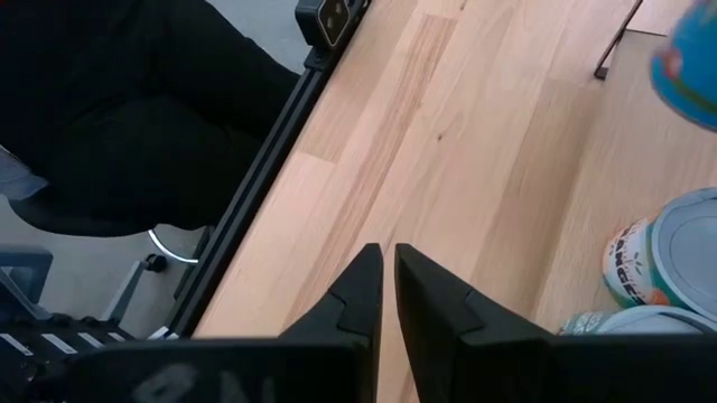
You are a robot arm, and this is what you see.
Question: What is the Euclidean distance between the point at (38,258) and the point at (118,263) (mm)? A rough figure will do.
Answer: 529 mm

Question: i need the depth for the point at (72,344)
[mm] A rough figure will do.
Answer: 404 mm

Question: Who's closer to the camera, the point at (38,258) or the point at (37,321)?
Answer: The point at (37,321)

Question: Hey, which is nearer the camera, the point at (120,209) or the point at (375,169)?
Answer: The point at (375,169)

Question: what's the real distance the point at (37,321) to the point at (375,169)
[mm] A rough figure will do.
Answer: 431 mm

